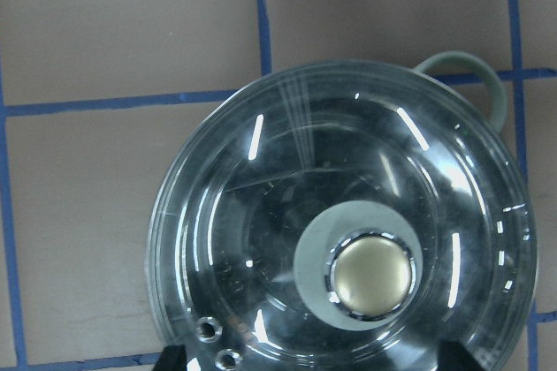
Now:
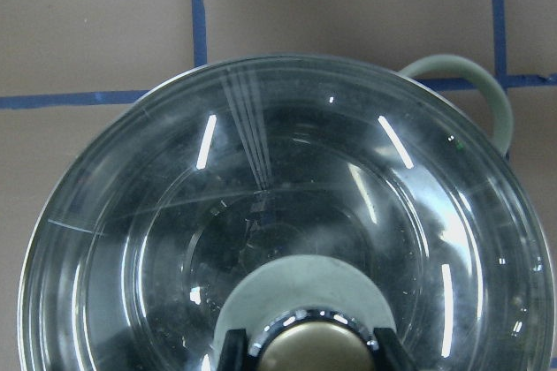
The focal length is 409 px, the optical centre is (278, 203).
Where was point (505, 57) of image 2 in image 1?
[520, 54]
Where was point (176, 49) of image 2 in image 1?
[245, 55]
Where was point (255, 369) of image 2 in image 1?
moved
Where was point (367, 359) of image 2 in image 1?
moved
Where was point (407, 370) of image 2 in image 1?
on the gripper
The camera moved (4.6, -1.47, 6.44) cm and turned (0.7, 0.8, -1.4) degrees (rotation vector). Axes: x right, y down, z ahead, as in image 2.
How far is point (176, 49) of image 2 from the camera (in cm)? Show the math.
In image 1: (245, 55)
Lens distortion: small
With the camera's turn undone = (245, 55) rotated by (-0.7, -0.8, 1.4) degrees = (243, 60)
Shift in x = 243 - 176 = 67 px
Pixels from centre = 243 - 278 = -35 px
Depth = (focal length × move right - pixels from centre × move ahead) / shift = (409 × 4.6 - (-35) × 6.44) / 67 = (1881.4 - (-225.4)) / 67 = 2106.8 / 67 = 31.4 cm
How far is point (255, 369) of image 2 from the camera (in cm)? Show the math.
In image 1: it moved, so can't triangulate
Estimated depth ≈ 12.9 cm
